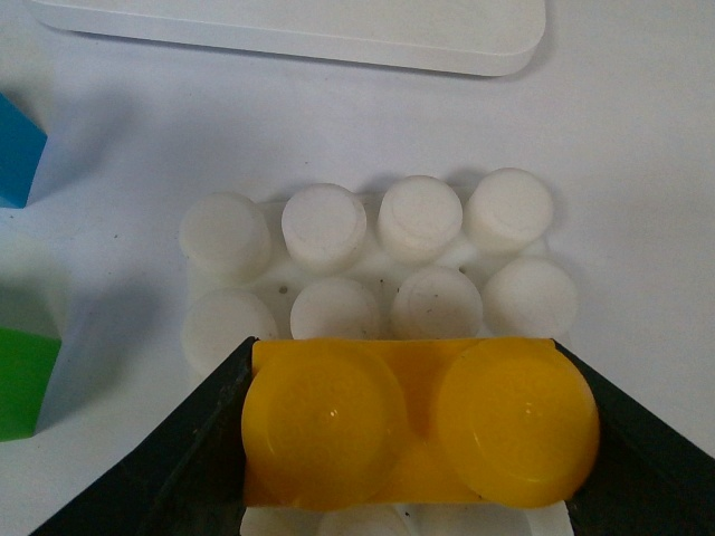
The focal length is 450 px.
If the yellow block at (351,423) were nudged slightly to the right from the camera's view, would the yellow block at (351,423) and the blue block at (24,140) end up further apart or closer together? -> further apart
Would a hand coming straight in from the right edge of the frame pass the yellow block at (351,423)'s horizontal position before reaching the green block at (28,356)'s? -> yes
Reading the picture upward from its lower edge, which comes last, the blue block at (24,140) or the green block at (28,356)? -> the blue block
Would the blue block at (24,140) need a longer hook than the yellow block at (351,423) to pull it in to the camera? -> yes
